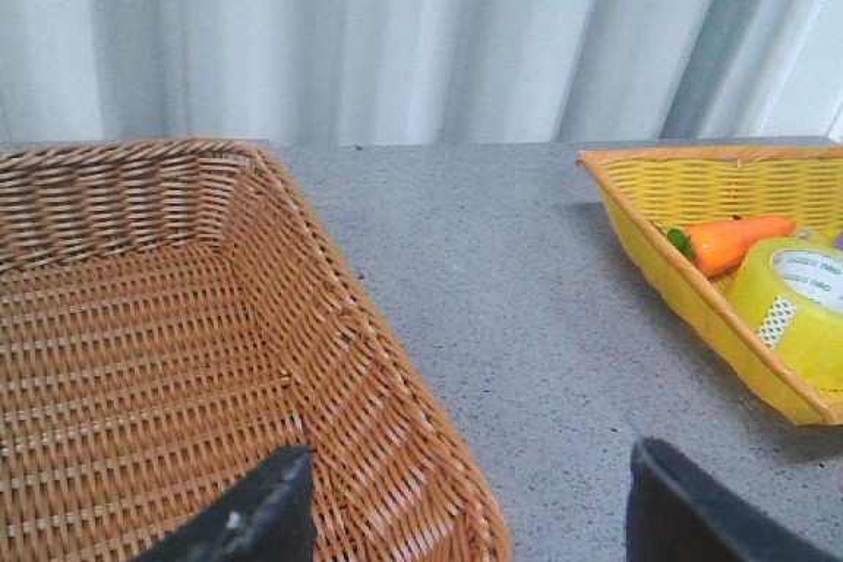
The tape sits 399 mm from the gripper's fingertips.
